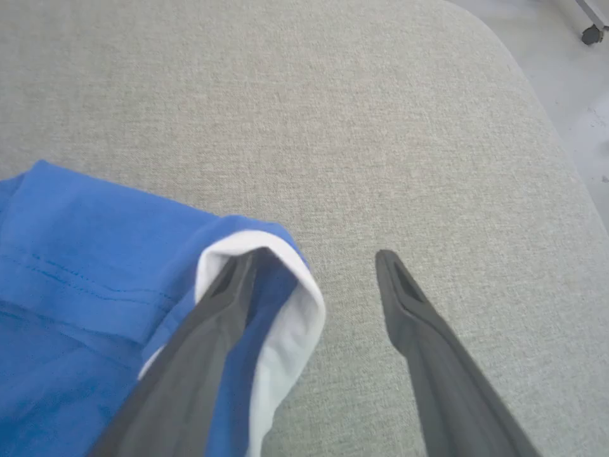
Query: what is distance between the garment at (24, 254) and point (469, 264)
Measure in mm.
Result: They're about 216 millimetres apart.
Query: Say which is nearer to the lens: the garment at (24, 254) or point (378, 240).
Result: The garment at (24, 254) is in front.
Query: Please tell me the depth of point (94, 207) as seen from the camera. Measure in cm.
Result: Somewhere near 13.7 centimetres.
